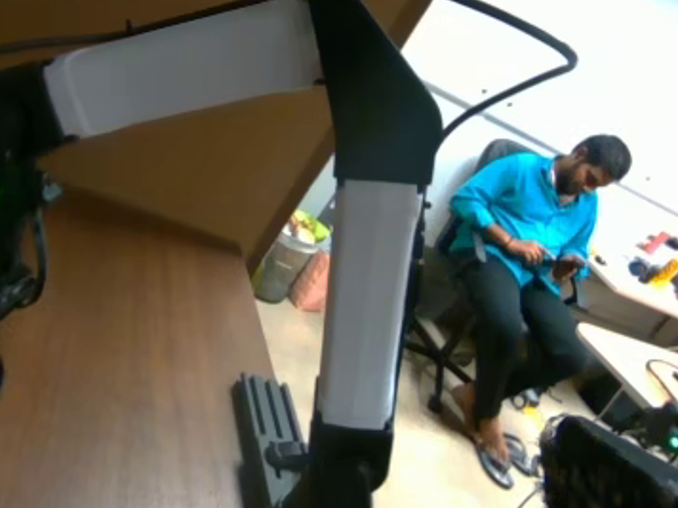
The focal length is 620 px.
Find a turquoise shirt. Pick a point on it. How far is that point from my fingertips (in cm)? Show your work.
Where the fingertips would meet: at (257, 445), depth ≈ 9.5 cm
Turquoise shirt: at (505, 196), depth ≈ 248.3 cm
Ahead = object depth - fingertip depth = 248.3 - 9.5 = 238.8 cm
Right of the fingertips ≈ 97.4 cm
Down from the fingertips ≈ -15.2 cm
Straight-line distance = sqrt(ahead^2 + right^2 + down^2) = sqrt(238.8^2 + 97.4^2 + (-15.2)^2) = 258.3 cm
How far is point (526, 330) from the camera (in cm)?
237.8
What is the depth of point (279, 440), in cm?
63.4
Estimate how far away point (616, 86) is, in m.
2.45
